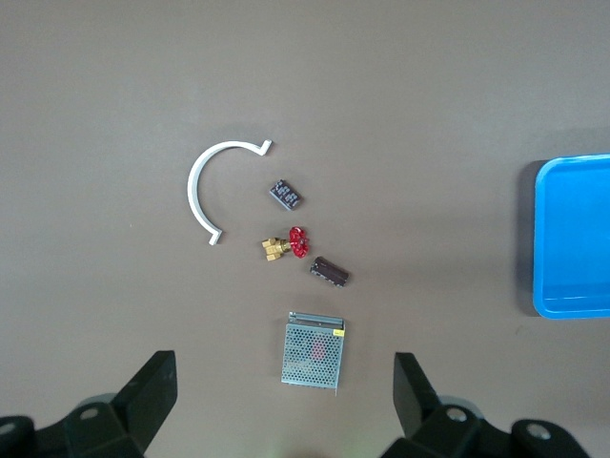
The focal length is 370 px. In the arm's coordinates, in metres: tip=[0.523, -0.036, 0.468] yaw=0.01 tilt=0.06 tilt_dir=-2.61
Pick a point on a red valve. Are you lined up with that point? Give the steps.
Red valve: at (299, 245)
Spot straight below the gripper: (316, 236)
Gap right in the image ≈ -0.027 m
Gap up in the image ≈ -0.009 m
Image right, in the arm's axes = (cos(yaw), sin(yaw)) = (cos(0.01), sin(0.01)) = (1.000, 0.010)
Image up, in the arm's axes = (-sin(yaw), cos(yaw)) = (-0.010, 1.000)
Move = gap right · image right + gap up · image up = -0.027 · (1.000, 0.010) + (-0.009) · (-0.010, 1.000) = (-0.027, -0.009) m
Target = tip + move = (0.523, -0.036) + (-0.027, -0.009) = (0.496, -0.045) m
Distance to move = √((-0.027)² + (-0.009)²) = 0.028 m
Lined up (within 0.02 m)? 0.028 ≥ 0.02, so no
